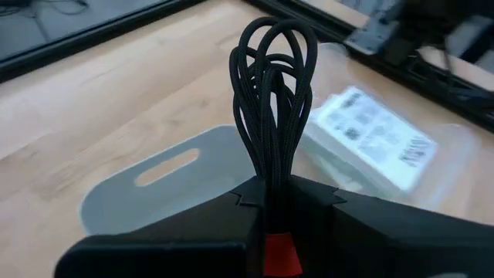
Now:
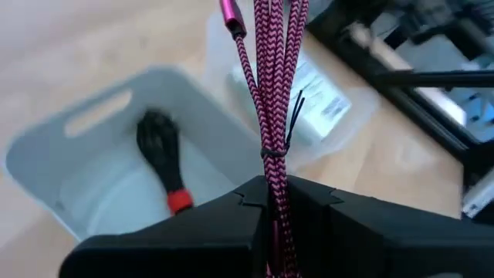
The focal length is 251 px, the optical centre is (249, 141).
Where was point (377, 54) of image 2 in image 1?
[459, 76]
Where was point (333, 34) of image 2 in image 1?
[397, 64]
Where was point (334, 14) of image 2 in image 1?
[399, 44]
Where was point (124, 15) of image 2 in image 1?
[190, 80]
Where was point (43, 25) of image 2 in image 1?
[127, 100]
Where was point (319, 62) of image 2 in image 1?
[388, 96]
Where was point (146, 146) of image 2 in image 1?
hidden
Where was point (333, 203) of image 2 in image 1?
on the gripper
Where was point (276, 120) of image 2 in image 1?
moved
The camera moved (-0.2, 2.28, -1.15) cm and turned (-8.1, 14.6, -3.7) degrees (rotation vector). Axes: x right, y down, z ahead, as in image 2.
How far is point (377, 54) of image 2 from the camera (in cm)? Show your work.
Match in image 1: (459, 76)
Lens distortion: small
Corrected for the turn = (459, 76) rotated by (8.1, -14.6, 3.7) degrees = (378, 60)
Shift in y = 60 - 54 = 6 px, too small to triangulate
Estimated depth ≈ 53.0 cm
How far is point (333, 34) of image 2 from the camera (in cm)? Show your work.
Match in image 1: (397, 64)
Lens distortion: small
Corrected for the turn = (397, 64) rotated by (8.1, -14.6, 3.7) degrees = (331, 41)
Shift in y = 41 - 34 = 7 px, too small to triangulate
Estimated depth ≈ 48.3 cm
